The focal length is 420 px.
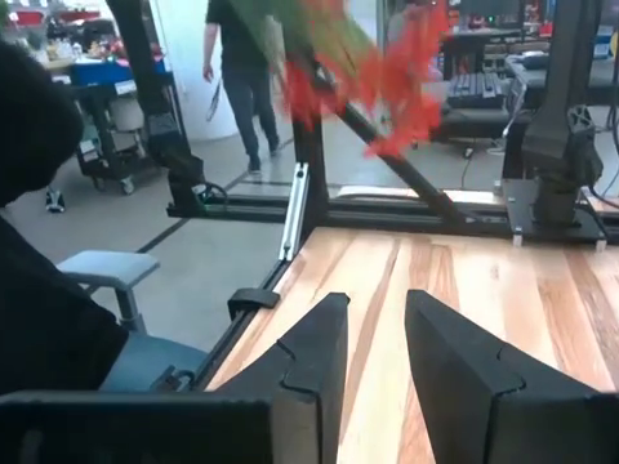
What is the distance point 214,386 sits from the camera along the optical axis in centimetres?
40.2

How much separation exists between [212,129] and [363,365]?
12.697 feet

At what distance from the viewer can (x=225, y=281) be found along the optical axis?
2155 millimetres

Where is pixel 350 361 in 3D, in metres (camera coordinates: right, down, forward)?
(0.041, 0.128, 0.411)

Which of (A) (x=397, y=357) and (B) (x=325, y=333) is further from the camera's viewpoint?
(A) (x=397, y=357)

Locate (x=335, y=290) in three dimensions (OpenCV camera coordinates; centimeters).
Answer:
(3.4, 7.3, 52.2)

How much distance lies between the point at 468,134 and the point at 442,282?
2.130ft

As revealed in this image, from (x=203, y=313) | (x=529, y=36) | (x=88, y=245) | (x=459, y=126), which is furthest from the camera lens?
(x=529, y=36)

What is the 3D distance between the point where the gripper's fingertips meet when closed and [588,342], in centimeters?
39.9

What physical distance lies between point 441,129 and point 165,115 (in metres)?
0.681

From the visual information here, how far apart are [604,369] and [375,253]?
30.4 centimetres

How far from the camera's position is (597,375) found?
361mm

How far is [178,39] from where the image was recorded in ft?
11.865

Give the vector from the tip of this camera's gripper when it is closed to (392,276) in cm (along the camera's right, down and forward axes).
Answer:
(9.0, 3.8, 42.8)

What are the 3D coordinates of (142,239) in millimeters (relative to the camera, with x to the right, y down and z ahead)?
(-1030, 44, 2662)

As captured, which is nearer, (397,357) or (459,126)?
(397,357)

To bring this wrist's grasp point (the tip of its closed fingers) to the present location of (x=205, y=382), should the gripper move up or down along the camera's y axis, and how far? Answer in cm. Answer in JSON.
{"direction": "down", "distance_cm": 12.5}

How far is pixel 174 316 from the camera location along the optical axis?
1.931 meters

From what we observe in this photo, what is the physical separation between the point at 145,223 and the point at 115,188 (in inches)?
34.39

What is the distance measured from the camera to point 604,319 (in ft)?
1.389

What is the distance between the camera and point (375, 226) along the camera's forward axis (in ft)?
2.147

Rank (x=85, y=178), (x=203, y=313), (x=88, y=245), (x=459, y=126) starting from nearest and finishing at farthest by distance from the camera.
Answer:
(x=459, y=126) → (x=203, y=313) → (x=88, y=245) → (x=85, y=178)

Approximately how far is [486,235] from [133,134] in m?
3.568

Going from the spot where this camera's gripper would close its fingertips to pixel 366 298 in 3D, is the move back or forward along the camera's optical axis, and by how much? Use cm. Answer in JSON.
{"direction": "forward", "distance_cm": 39.1}

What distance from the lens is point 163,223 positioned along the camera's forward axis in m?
2.856

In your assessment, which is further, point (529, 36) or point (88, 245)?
point (529, 36)

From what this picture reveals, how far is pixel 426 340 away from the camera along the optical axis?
0.280 ft
